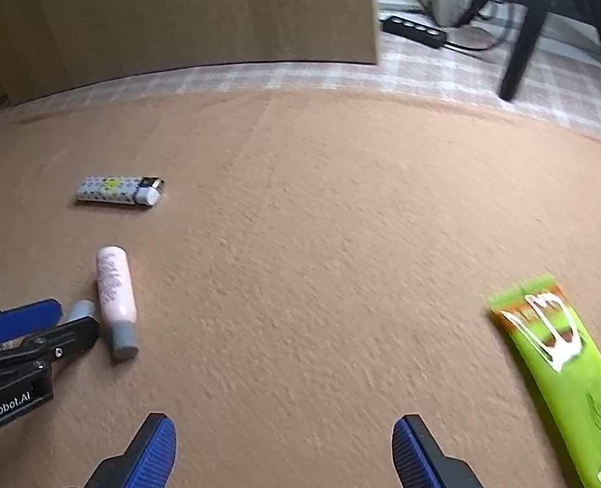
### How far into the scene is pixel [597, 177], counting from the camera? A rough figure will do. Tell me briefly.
Approximately 22 cm.

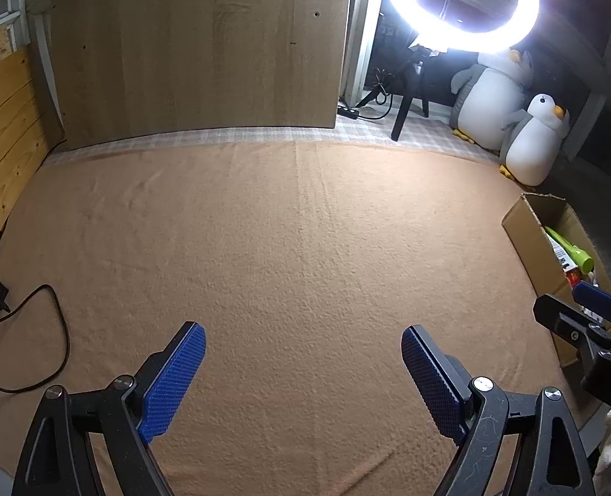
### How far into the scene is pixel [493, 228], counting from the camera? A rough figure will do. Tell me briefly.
Approximately 35 cm.

